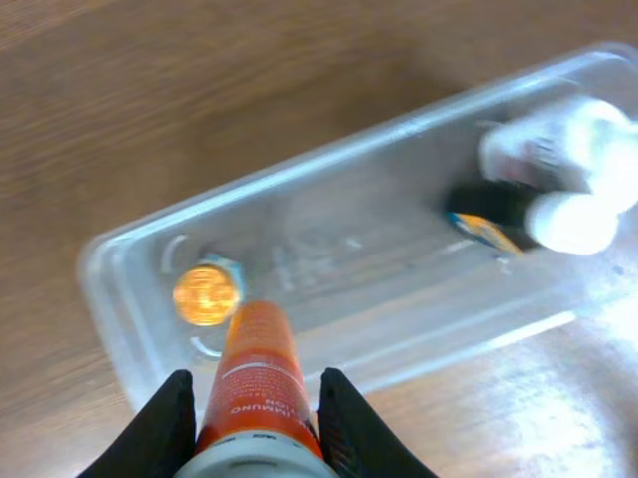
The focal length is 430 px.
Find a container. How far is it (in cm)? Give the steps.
Position in the image: (400, 298)
Opposite edges: (352, 136), (436, 368)
Apparent span = √((436 − 352)² + (368 − 136)²) = 247 px
True span ≈ 19.3 cm
Depth = focal length × true span / apparent span = 430 × 19.3 / 247 = 33.6 cm
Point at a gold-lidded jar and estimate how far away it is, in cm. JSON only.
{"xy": [209, 290], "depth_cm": 27.8}
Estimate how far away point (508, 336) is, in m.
0.335
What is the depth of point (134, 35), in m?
0.323
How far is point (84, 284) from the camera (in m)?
0.340
